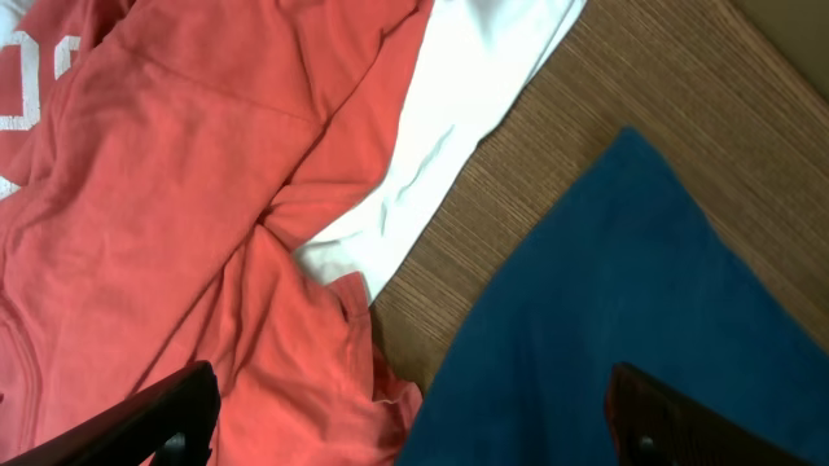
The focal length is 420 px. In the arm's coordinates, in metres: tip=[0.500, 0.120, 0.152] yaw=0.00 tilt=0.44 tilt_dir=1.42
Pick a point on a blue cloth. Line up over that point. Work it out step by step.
Blue cloth: pixel (623, 286)
Going straight down, the gripper lands at: (393, 284)
Gap right in the image ≈ 0.146 m
Gap up in the image ≈ -0.002 m
Image right, in the arm's axes = (cos(yaw), sin(yaw)) = (cos(0.00), sin(0.00)) = (1.000, 0.000)
Image up, in the arm's axes = (-sin(yaw), cos(yaw)) = (0.000, 1.000)
Move = gap right · image right + gap up · image up = 0.146 · (1.000, 0.000) + (-0.002) · (0.000, 1.000) = (0.146, -0.002) m
Goal = tip + move = (0.500, 0.120) + (0.146, -0.002) = (0.646, 0.118) m
Length of the move = √(0.146² + (-0.002)²) = 0.146 m
Lined up to begin with (within 0.02 m)? 0.146 ≥ 0.02, so no
